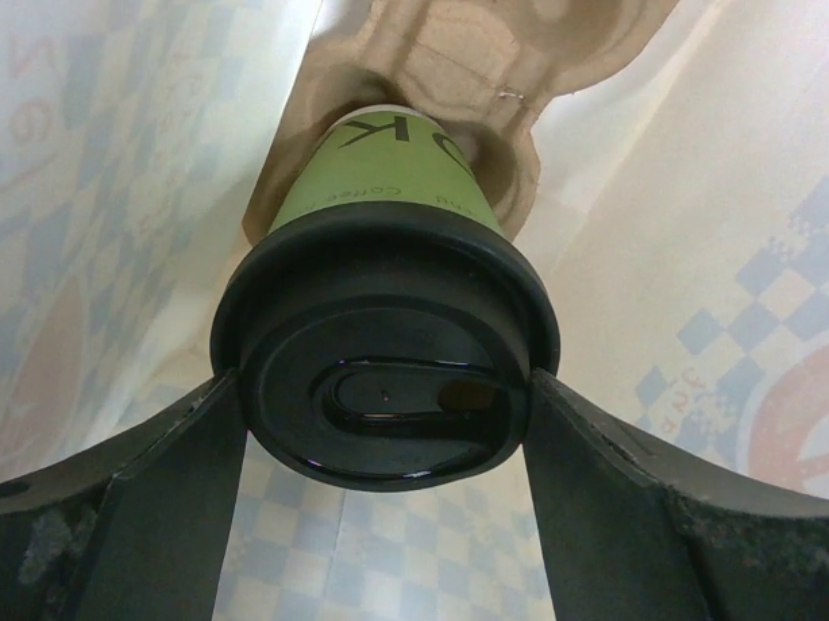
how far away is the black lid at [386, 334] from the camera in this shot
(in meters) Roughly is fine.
Roughly 0.13 meters.
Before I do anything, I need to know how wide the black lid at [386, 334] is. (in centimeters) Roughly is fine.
Just about 9 centimeters.
